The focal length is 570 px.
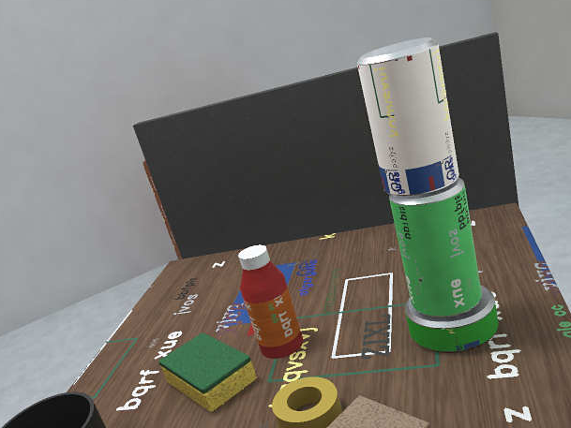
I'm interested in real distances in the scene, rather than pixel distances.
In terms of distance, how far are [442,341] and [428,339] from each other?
1.3 centimetres

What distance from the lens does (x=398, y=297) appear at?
64.8 centimetres

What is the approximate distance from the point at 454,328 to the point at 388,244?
0.274 meters

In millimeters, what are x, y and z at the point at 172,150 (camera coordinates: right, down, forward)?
(-188, -105, 936)

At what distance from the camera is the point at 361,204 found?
913mm

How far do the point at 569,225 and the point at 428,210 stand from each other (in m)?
1.928

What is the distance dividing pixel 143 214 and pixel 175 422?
2.336m

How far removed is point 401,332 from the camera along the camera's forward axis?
58.2cm

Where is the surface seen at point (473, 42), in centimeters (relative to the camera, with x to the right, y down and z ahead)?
(25.8, -23.5, 79.2)

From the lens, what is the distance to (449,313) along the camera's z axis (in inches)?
20.37

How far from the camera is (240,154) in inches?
36.10

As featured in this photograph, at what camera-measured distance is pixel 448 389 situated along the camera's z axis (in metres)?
0.487

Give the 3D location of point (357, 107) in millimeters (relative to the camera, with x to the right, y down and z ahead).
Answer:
(107, -159, 854)

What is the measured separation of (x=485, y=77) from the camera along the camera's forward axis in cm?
80.6

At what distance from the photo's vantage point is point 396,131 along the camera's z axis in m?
0.466

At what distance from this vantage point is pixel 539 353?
0.499m
